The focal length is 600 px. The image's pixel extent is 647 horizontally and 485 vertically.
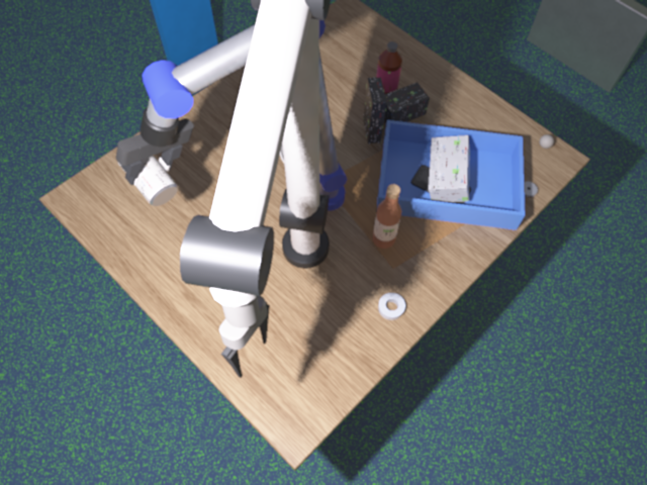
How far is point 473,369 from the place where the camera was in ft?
7.195

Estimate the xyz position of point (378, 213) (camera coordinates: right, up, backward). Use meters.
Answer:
(0.134, 0.070, -1.450)

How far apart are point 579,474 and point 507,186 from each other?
1079mm

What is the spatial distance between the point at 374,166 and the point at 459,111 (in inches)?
13.21

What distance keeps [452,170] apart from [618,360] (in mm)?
1176

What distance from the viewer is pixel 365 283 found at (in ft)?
4.975

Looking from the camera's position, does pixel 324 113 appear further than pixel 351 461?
No

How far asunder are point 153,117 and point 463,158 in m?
0.848

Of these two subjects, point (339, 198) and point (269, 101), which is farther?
point (339, 198)

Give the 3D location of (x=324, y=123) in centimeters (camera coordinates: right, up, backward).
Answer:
(0.1, 26.0, -131.3)

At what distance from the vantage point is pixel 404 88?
5.695ft

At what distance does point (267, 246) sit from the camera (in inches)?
30.76

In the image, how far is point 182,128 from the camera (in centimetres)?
118.1

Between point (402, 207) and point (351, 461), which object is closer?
point (402, 207)

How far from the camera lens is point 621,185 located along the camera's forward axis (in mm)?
2594

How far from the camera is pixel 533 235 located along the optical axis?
2467mm

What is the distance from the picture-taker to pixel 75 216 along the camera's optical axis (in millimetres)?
1603
